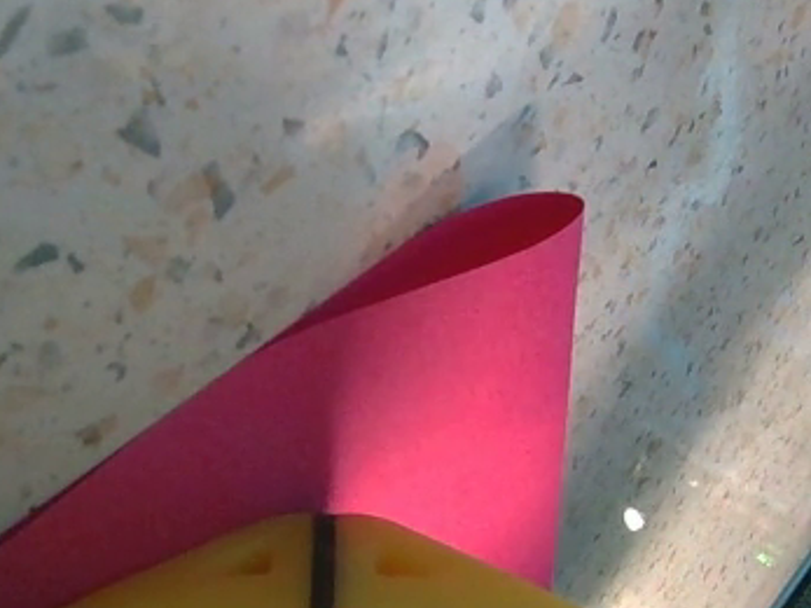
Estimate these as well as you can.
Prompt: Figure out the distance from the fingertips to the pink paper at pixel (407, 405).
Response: About 18 millimetres straight-line.

